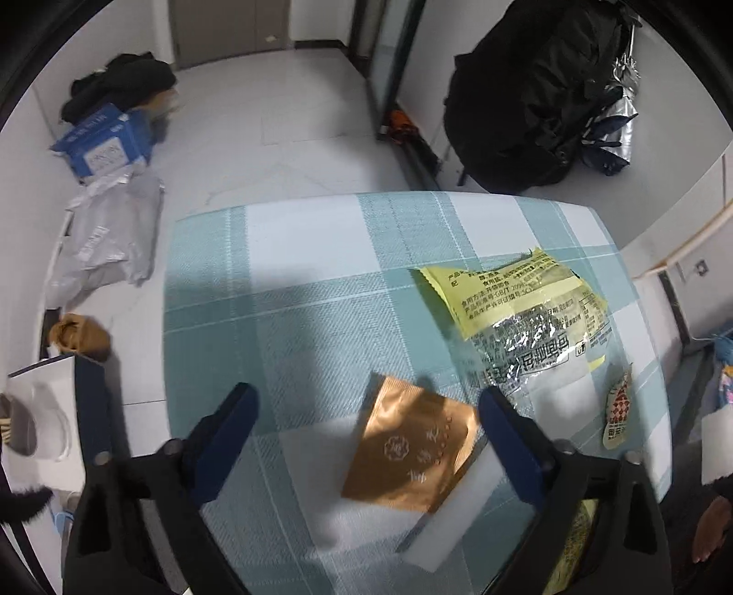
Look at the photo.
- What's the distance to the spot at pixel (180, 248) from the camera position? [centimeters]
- 14.4 cm
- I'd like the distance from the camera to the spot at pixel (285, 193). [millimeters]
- 717 mm
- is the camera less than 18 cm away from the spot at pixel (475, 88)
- Nope
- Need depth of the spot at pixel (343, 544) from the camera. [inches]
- 4.1 in
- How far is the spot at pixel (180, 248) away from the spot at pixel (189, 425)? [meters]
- 0.104 m
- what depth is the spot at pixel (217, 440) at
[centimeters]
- 7.2 cm
